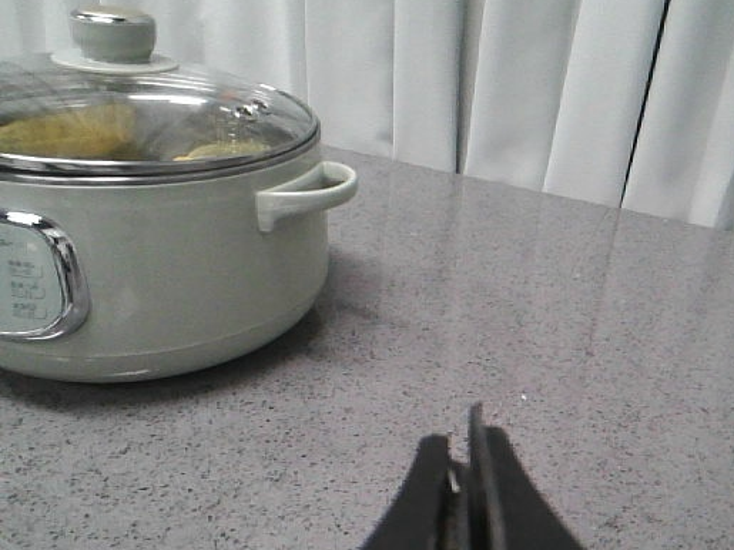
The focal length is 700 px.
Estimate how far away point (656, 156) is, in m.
0.763
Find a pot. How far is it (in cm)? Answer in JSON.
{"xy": [168, 190], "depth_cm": 36.2}
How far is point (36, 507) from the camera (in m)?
0.335
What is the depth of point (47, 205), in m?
0.346
